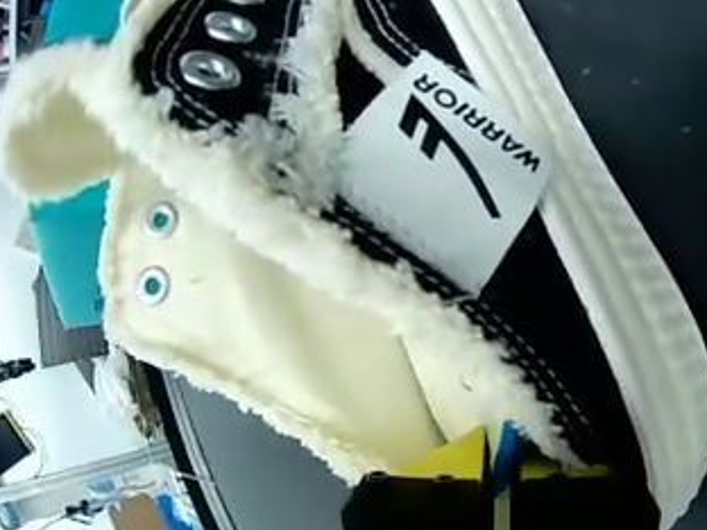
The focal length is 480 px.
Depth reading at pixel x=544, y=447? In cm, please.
The estimated depth of pixel x=544, y=447 from the camera is 7.3 centimeters.
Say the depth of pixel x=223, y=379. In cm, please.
In this image, the depth of pixel x=223, y=379 is roughly 12.6 centimeters.
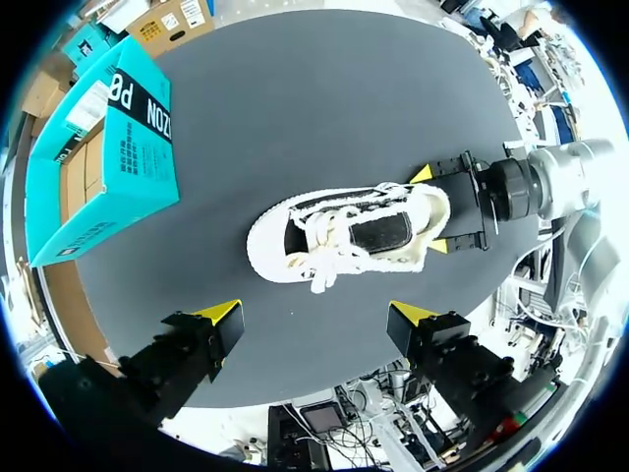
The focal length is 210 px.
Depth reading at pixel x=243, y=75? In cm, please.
The estimated depth of pixel x=243, y=75 from the camera is 23.8 centimeters.
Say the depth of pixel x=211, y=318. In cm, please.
In this image, the depth of pixel x=211, y=318 is roughly 8.1 centimeters.
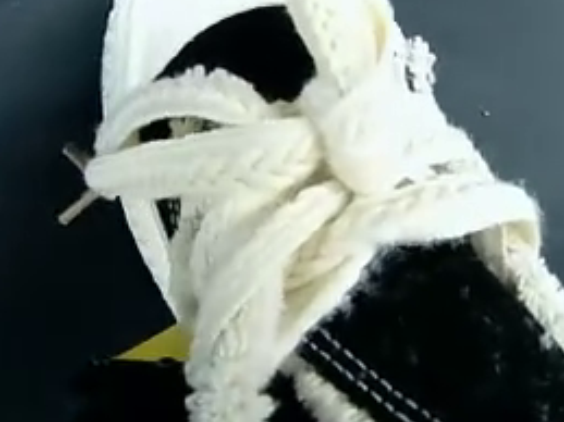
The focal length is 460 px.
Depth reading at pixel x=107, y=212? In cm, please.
The estimated depth of pixel x=107, y=212 from the camera is 14.3 centimeters.
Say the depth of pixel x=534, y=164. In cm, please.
In this image, the depth of pixel x=534, y=164 is roughly 19.2 centimeters.
